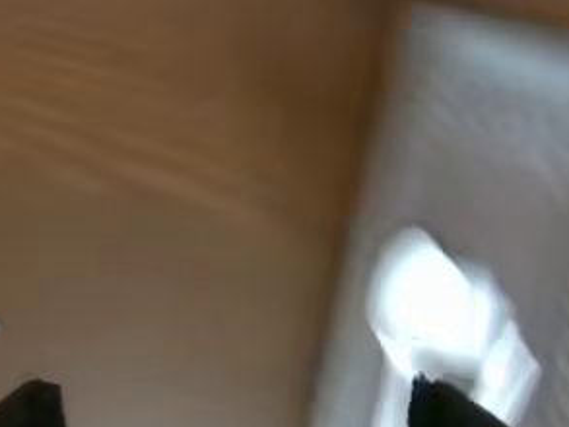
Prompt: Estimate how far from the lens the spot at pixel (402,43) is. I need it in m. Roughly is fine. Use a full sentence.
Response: From the lens, the spot at pixel (402,43) is about 0.37 m away.

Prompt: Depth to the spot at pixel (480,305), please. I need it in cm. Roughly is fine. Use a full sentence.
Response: The distance between the lens and the spot at pixel (480,305) is 35 cm.

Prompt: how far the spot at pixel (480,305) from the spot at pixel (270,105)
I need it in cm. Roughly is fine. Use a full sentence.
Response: From the spot at pixel (480,305) to the spot at pixel (270,105) it is 16 cm.

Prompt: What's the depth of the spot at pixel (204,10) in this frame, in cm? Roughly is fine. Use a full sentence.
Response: Seen from the camera, the spot at pixel (204,10) lies at a depth of 36 cm.

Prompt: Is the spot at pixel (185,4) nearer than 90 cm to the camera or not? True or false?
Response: True

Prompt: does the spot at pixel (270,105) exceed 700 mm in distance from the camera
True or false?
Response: False

